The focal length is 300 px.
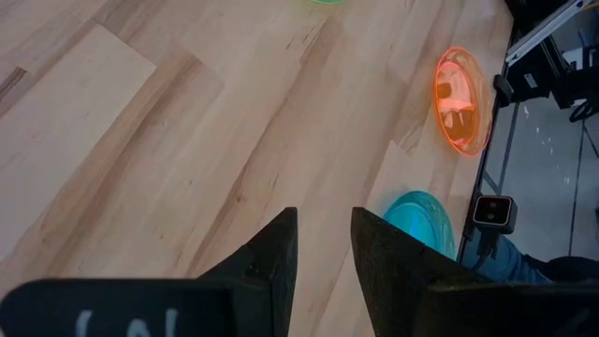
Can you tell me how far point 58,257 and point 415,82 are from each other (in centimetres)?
39.7

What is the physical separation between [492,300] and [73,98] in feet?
0.754

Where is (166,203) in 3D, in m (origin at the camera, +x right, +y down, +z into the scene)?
(-0.096, 0.023, 0.213)

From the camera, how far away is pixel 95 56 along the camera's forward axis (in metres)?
0.193

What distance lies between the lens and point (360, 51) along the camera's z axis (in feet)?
1.101

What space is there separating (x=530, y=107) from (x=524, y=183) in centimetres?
76.6

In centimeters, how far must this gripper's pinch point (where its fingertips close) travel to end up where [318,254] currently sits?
18.8

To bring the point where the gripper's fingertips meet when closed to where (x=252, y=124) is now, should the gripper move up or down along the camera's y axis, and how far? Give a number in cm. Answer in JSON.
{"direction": "up", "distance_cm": 5.9}

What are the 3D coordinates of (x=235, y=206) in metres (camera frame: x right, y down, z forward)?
(-0.053, 0.028, 0.243)

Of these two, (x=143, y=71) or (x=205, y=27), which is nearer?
(x=143, y=71)

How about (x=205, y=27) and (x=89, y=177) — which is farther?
(x=205, y=27)

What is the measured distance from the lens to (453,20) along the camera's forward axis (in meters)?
0.457

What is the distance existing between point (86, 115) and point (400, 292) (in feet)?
0.684

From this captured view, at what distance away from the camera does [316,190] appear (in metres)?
0.291

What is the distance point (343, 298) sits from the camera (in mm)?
304

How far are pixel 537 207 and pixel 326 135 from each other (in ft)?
11.098

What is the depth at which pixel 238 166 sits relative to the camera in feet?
0.807

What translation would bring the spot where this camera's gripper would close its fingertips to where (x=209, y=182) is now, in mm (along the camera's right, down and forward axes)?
(-81, -11, 122)

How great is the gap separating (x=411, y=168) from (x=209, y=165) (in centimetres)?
25.3

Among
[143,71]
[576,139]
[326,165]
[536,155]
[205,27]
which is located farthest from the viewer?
[576,139]

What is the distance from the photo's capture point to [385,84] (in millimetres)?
356

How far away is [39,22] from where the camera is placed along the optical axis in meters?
0.178

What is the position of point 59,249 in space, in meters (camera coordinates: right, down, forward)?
(-0.143, 0.046, 0.178)

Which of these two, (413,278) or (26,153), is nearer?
(413,278)

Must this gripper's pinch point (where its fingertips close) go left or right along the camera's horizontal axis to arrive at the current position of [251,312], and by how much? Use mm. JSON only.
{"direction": "left", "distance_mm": 17}

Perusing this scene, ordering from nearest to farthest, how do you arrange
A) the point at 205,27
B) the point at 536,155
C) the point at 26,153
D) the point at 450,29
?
the point at 26,153 → the point at 205,27 → the point at 450,29 → the point at 536,155

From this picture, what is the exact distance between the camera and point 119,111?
0.655 feet
